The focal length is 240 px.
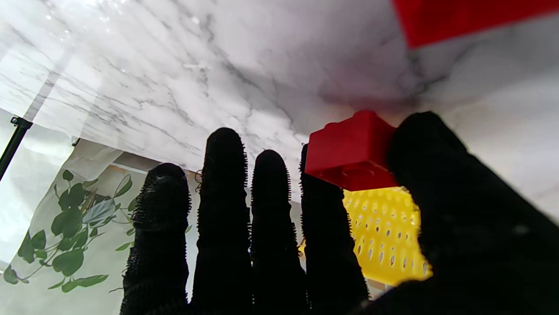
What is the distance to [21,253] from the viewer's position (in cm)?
58.1

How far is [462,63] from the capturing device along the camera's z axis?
7.1cm

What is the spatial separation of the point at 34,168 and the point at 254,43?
6.458 ft

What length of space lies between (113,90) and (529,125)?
0.747ft

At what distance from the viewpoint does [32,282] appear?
1.835 feet

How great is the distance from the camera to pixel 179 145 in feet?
0.945

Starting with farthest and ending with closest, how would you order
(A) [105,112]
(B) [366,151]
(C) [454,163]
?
(A) [105,112]
(B) [366,151]
(C) [454,163]

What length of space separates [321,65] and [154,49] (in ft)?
0.250

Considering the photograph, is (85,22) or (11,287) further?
(11,287)

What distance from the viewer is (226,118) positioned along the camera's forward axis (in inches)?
6.46

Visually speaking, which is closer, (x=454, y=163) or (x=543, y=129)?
(x=454, y=163)

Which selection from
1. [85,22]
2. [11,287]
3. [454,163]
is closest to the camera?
[454,163]

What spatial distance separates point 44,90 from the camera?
8.84 inches

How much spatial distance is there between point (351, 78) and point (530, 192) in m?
0.135

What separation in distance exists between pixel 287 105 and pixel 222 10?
5.5cm

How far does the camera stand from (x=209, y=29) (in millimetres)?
86

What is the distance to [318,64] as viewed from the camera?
0.289ft

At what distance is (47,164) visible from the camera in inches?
55.89

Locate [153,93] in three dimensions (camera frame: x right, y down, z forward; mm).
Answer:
(-82, -42, 157)

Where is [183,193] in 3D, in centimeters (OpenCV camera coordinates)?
(-3.8, 1.4, 9.5)

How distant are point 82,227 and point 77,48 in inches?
26.87

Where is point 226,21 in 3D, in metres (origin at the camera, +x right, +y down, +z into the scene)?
(-0.018, -0.045, 0.080)

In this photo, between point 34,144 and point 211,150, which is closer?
point 211,150
